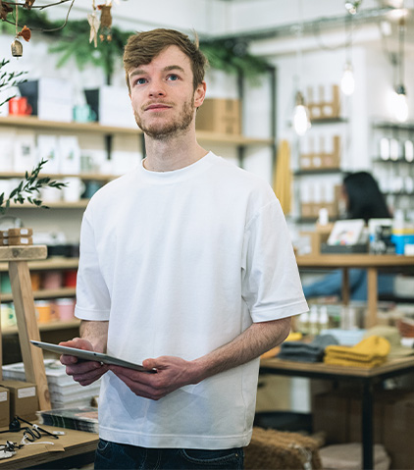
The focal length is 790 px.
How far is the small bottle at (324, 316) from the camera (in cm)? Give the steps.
Endpoints: (323, 305), (323, 330)
True size ≈ 15.9 cm
Size in the image = 330 - 305 = 25 px
Depth = focal length · true size / size in the image = 790 · 15.9 / 25 = 502.4 cm
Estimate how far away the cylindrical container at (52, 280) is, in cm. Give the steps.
Endpoints: (42, 280), (62, 280)
True size ≈ 16.2 cm
Size in the image = 62 - 42 = 20 px
Depth = focal length · true size / size in the image = 790 · 16.2 / 20 = 639.9 cm
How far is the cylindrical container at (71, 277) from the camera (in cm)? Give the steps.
Endpoints: (71, 269), (69, 287)
True size ≈ 15.6 cm
Size in the image = √((71 - 69)² + (287 - 269)²) = 18 px
Depth = focal length · true size / size in the image = 790 · 15.6 / 18 = 684.7 cm
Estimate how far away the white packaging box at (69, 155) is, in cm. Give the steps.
Endpoints: (69, 136), (69, 174)
True size ≈ 32.6 cm
Size in the image = 174 - 136 = 38 px
Depth = focal length · true size / size in the image = 790 · 32.6 / 38 = 677.7 cm
